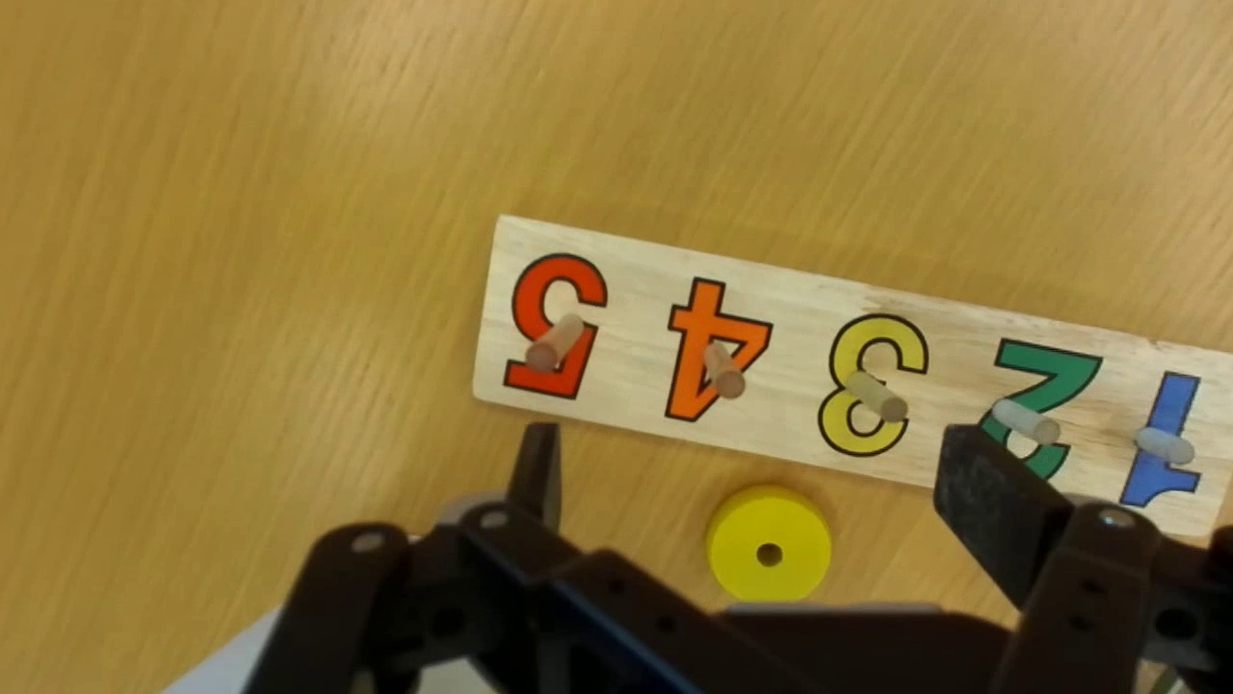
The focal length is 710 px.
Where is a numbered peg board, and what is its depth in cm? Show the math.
Position in the image: (806, 326)
Opposite edges: (840, 469), (875, 287)
Size in pixels = sqrt((875 - 840)^2 + (469 - 287)^2) = 185 px
Actual size ≈ 5.3 cm
Depth = focal length * actual size / size in pixels = 710 * 5.3 / 185 = 20.3 cm
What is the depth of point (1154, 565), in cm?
10.7
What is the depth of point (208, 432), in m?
0.22
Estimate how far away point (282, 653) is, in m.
0.09
